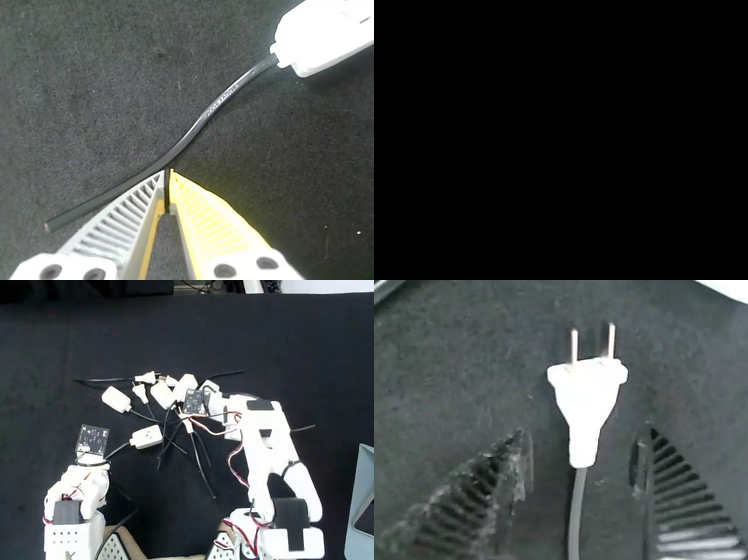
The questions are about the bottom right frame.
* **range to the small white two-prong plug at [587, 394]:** 5.5 inches
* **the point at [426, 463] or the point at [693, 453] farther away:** the point at [693, 453]
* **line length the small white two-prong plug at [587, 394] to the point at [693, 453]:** 2.9 inches
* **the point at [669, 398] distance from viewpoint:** 6.8 inches
